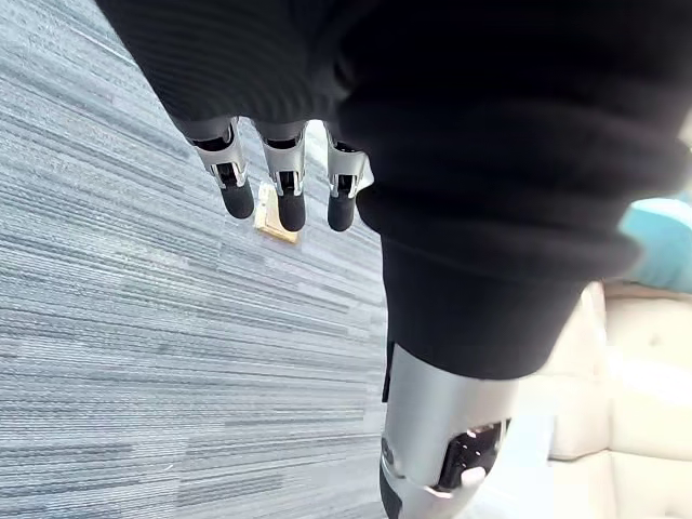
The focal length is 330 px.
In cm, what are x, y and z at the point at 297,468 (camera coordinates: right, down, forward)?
(-11.5, 40.1, 66.0)

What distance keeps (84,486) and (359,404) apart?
513 millimetres

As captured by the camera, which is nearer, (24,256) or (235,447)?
(24,256)

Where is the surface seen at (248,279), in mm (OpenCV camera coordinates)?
(-202, 20, 618)

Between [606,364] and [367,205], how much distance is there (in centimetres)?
111.8

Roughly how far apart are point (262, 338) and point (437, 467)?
0.590 m

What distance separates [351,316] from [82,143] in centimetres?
57.9

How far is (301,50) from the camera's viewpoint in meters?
0.063

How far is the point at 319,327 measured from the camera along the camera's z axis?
0.727 meters

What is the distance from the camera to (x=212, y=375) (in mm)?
558

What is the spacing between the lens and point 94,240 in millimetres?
461

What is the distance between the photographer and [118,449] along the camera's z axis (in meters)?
0.460

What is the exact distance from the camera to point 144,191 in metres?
0.508

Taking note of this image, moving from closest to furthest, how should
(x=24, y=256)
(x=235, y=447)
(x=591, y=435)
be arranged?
(x=24, y=256)
(x=235, y=447)
(x=591, y=435)

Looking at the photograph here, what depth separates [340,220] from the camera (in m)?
0.183

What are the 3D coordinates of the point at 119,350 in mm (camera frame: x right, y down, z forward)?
(-338, 117, 472)

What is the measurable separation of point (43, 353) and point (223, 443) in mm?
295

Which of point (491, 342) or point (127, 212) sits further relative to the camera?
point (127, 212)

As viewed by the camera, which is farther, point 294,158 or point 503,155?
point 294,158

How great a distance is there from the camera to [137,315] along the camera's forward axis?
49.1 cm

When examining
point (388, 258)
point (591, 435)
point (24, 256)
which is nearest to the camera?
point (388, 258)

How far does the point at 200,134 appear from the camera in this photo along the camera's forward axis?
0.107 meters

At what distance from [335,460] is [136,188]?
0.656 metres
